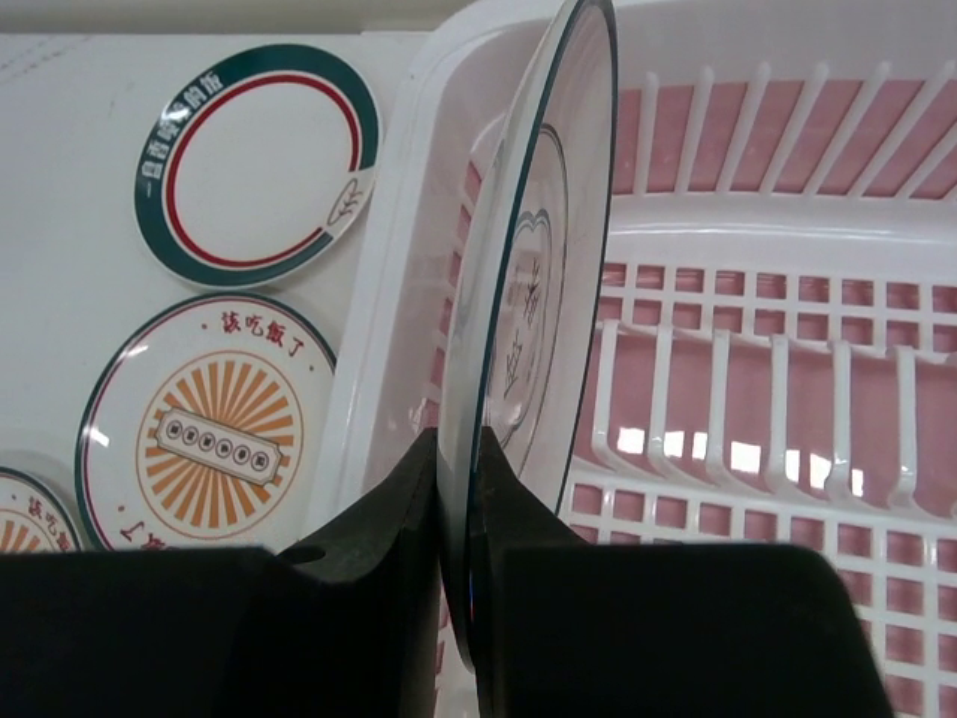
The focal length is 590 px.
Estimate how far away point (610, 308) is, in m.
0.31
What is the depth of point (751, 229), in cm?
30.3
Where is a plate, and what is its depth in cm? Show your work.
Location: (257, 160)
Endpoints: (161, 262), (354, 69)
Span in the image = √((354 − 161)² + (262 − 69)²) = 273 px
Actual span ≈ 17.5 cm
Depth = focal length × actual span / span in the image = 590 × 17.5 / 273 = 37.8 cm
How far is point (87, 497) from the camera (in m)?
0.34
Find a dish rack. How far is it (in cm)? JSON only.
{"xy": [772, 389], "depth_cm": 28.4}
